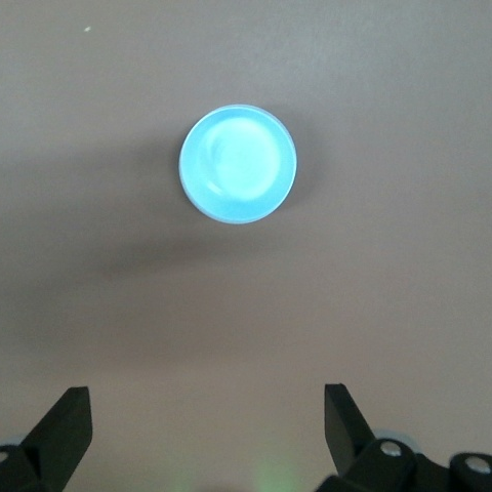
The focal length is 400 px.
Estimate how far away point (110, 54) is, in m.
0.41
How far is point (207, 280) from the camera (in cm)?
49.2
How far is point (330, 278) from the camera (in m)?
0.49
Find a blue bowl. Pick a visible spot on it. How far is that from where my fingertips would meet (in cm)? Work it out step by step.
Where the fingertips would meet: pixel (208, 392), depth ≈ 16.4 cm
Blue bowl: pixel (237, 159), depth ≈ 43.7 cm
Forward = object depth − fingertip depth = 43.7 − 16.4 = 27.3 cm
Right of the fingertips ≈ 1.4 cm
Down from the fingertips ≈ -15.7 cm
Total distance = √(forward² + right² + down²) = √(27.3² + 1.4² + (-15.7)²) = 31.5 cm
